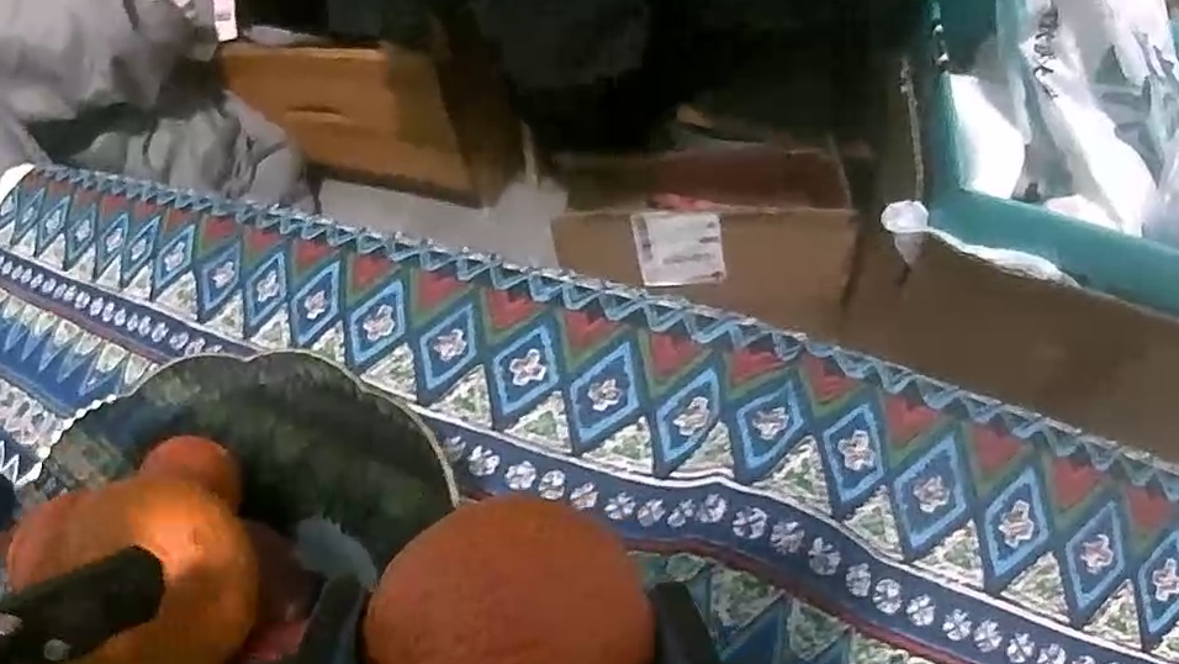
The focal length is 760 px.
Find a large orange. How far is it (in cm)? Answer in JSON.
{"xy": [511, 620], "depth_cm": 9.7}
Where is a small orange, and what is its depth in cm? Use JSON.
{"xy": [202, 458], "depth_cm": 28.4}
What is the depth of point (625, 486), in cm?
26.9
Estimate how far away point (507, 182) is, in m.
0.873
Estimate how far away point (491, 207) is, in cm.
86.8
